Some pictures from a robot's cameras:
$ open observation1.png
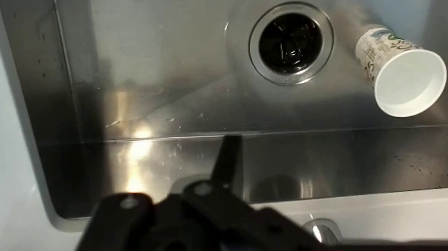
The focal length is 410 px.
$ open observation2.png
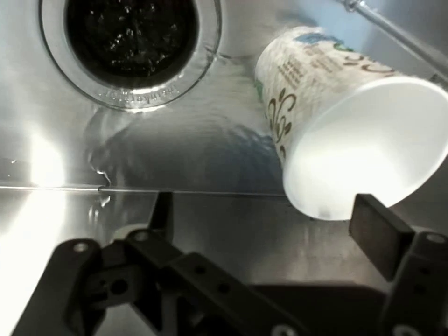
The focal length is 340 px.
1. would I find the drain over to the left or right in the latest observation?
Left
